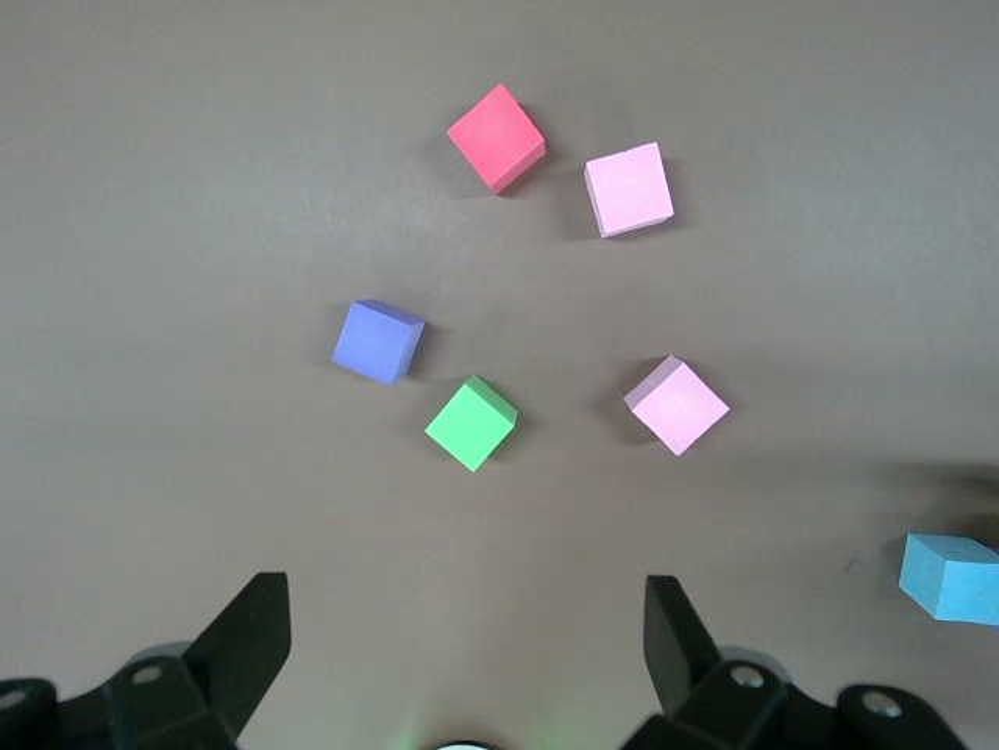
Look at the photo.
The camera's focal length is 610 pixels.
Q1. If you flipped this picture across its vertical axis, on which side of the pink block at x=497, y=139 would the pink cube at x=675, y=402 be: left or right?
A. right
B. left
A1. B

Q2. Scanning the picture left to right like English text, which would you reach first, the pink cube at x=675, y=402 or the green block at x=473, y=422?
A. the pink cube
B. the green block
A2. B

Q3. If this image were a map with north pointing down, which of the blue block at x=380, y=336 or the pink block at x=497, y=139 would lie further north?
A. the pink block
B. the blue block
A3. B

